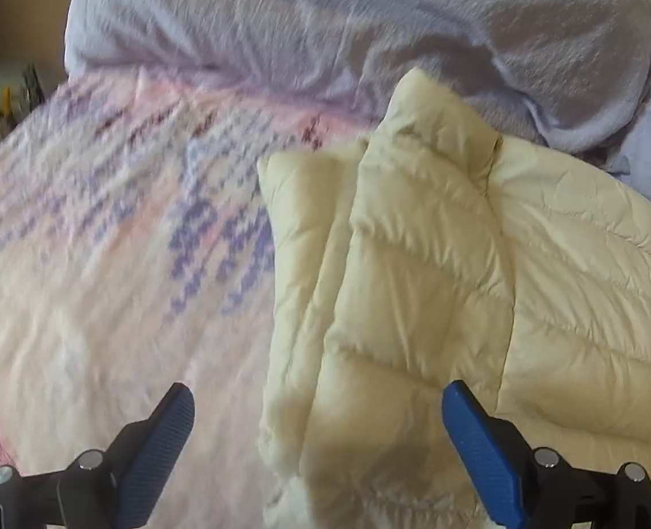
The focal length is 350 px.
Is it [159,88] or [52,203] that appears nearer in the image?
[52,203]

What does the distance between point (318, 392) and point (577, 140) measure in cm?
31.4

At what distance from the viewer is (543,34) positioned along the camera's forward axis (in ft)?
0.59

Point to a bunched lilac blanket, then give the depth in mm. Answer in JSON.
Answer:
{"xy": [350, 9], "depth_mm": 207}

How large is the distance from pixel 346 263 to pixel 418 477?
0.09 metres

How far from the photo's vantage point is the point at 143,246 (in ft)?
0.59

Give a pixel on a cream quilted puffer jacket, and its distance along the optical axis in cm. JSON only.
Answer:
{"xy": [464, 295], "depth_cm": 14.9}

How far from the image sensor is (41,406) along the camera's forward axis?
0.407 ft

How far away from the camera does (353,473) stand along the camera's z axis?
0.11 m

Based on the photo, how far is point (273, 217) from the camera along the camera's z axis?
0.17 metres

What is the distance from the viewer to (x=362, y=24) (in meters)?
0.21

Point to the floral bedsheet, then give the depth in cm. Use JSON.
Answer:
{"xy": [93, 277], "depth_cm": 16.5}

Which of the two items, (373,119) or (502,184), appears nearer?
(502,184)

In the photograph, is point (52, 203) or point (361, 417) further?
point (52, 203)

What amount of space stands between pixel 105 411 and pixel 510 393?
191 mm

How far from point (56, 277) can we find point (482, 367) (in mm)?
230

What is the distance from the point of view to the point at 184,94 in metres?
0.26

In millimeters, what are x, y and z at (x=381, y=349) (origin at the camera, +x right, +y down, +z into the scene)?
(21, 31, 125)

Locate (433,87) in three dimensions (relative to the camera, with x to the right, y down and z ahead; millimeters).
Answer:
(63, -106, 182)

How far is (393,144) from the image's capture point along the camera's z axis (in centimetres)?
17.8
